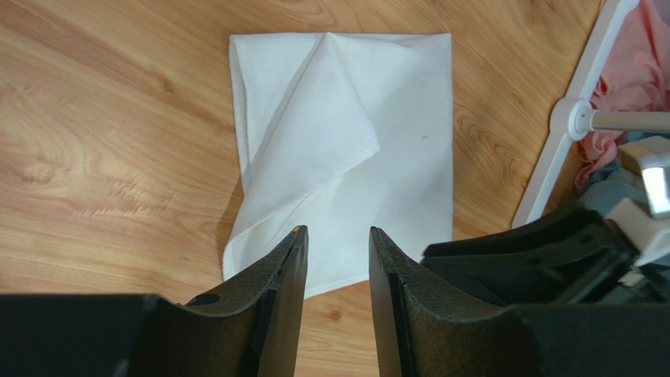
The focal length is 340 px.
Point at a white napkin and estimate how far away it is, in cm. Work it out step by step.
Position in the image: (343, 94)
Opposite edges: (337, 287), (340, 33)
Apparent size = sqrt((340 - 337)^2 + (287 - 33)^2) = 254 px
Physical size ≈ 24.9 cm
Distance from the camera = focal length * physical size / apparent size = 340 * 24.9 / 254 = 33.3 cm
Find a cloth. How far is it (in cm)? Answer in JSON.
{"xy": [634, 82], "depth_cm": 52.0}
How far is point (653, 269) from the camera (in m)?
0.188
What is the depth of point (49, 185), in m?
0.229
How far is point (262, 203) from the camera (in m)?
0.287
